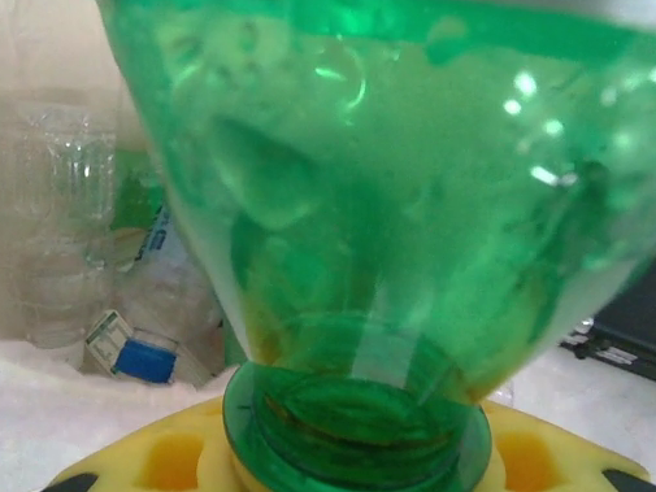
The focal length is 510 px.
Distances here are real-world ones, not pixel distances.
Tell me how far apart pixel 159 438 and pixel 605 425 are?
55.3cm

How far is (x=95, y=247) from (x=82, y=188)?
0.04m

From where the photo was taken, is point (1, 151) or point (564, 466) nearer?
point (564, 466)

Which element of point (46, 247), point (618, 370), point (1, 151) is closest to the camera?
point (1, 151)

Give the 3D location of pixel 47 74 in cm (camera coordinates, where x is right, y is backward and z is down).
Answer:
(-16.0, -29.0, -9.8)

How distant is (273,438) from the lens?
0.07 m

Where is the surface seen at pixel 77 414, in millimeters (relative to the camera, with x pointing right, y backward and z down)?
(-188, -391, 127)

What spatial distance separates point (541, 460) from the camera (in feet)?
0.21

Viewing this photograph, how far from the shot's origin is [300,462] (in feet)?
0.21

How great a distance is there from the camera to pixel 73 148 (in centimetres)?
28.6

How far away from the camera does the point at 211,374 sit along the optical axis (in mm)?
328

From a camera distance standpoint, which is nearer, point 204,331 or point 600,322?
point 204,331

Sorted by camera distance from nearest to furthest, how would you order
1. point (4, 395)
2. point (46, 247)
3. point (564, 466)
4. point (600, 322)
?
1. point (564, 466)
2. point (46, 247)
3. point (4, 395)
4. point (600, 322)

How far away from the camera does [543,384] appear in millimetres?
510

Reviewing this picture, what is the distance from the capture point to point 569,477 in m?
0.06

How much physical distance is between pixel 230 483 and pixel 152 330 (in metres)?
0.28

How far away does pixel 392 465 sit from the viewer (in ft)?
0.21

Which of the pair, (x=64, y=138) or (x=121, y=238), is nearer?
(x=64, y=138)

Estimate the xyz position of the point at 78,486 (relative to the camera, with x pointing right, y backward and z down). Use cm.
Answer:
(-3.0, -6.3, 2.9)

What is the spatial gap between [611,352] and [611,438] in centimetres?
8.5

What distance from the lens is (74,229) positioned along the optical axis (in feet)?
0.98

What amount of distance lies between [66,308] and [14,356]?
4.90 inches

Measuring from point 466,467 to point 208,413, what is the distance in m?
0.04
